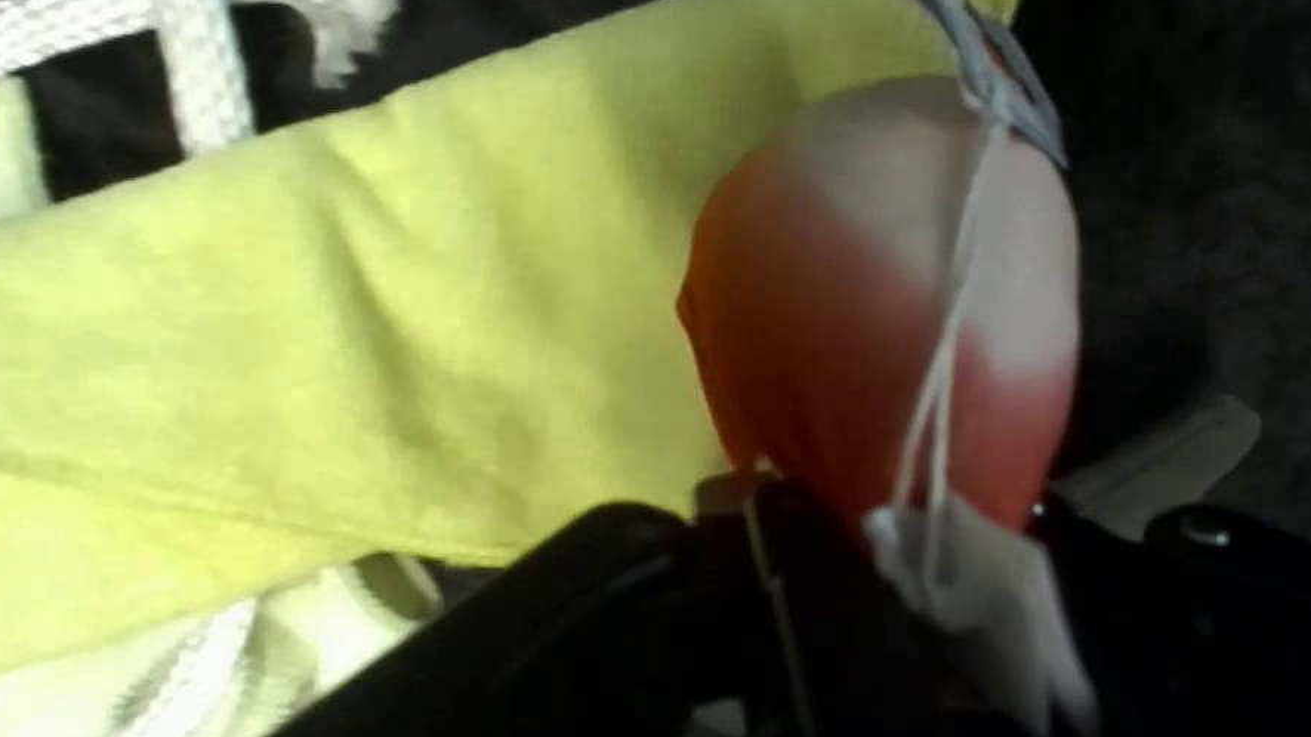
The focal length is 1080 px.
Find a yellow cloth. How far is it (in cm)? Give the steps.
Pixel: (314, 352)
Opposite edges: (319, 121), (453, 558)
Apparent size = √((453 - 319)² + (558 - 121)²) = 457 px
Actual size ≈ 8.6 cm
Distance = focal length · actual size / apparent size = 1080 · 8.6 / 457 = 20.3 cm
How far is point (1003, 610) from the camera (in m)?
0.106
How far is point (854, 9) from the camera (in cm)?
19.8
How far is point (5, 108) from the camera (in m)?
0.225
